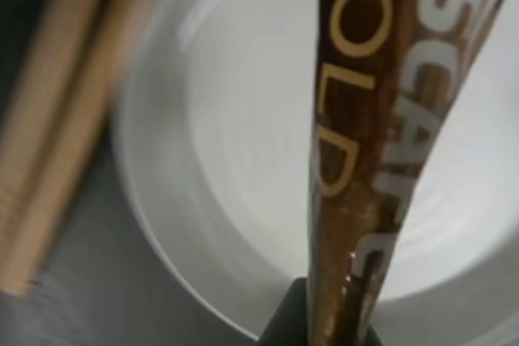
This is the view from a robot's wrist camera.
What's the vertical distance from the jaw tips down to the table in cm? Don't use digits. nine centimetres
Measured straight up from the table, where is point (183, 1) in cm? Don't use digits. zero centimetres
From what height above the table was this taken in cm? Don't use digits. eighteen centimetres
